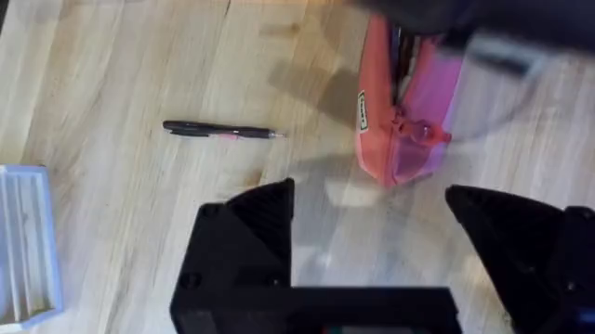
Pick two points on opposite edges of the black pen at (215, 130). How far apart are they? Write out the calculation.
Physical size ≈ 14.1 cm
Endpoints: (162, 126), (284, 137)
Apparent size = sqrt((284 - 162)^2 + (137 - 126)^2) = 122 px
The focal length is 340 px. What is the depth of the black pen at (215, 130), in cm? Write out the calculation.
Distance = focal length * physical size / apparent size = 340 * 14.1 / 122 = 39.3 cm
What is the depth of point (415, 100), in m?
0.26
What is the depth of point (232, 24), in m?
0.39
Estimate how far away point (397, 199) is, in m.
0.34
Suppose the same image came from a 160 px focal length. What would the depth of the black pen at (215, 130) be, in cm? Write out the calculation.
Distance = focal length * physical size / apparent size = 160 * 14.1 / 122 = 18.5 cm
